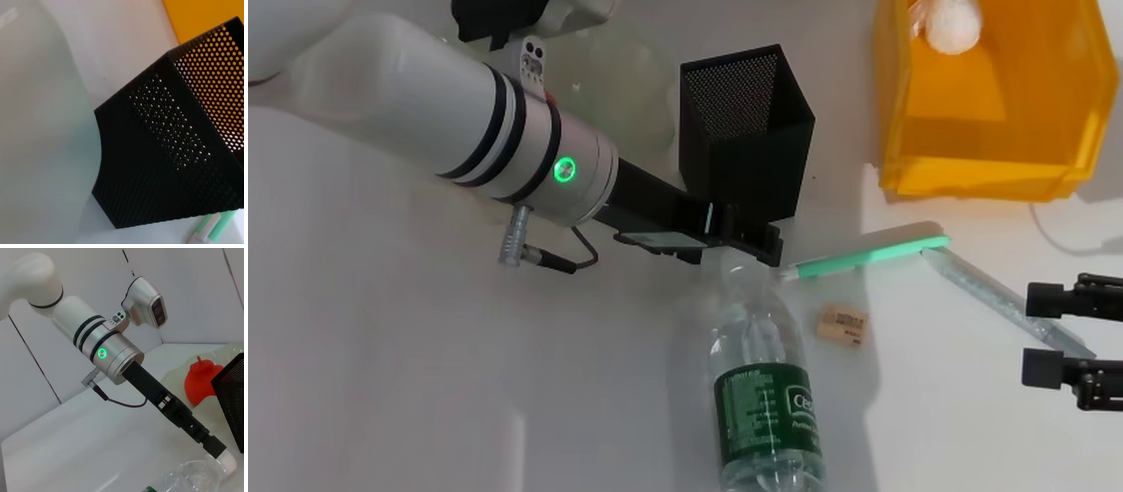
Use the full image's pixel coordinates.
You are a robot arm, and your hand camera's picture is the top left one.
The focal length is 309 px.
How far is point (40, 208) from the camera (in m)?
0.18
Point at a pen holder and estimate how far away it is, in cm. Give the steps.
Pixel: (192, 148)
Opposite edges: (143, 71), (232, 209)
Span in pixels = √((232 − 143)² + (209 − 71)²) = 164 px
Physical span ≈ 7.0 cm
Depth = focal length × physical span ÷ span in pixels = 309 × 7.0 ÷ 164 = 13.2 cm
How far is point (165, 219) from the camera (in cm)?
16.5
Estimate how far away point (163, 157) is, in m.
0.14
